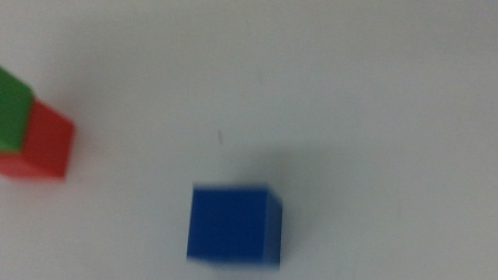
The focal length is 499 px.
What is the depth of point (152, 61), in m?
0.41
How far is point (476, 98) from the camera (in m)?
0.35
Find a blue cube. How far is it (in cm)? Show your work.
Position in the image: (233, 226)
Endpoints: (233, 263), (237, 185)
Size in the image = √((237 - 233)² + (263 - 185)²) = 78 px
Real size ≈ 4.9 cm
Distance from the camera = focal length × real size / size in the image = 499 × 4.9 / 78 = 31.3 cm
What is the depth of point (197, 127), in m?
0.39
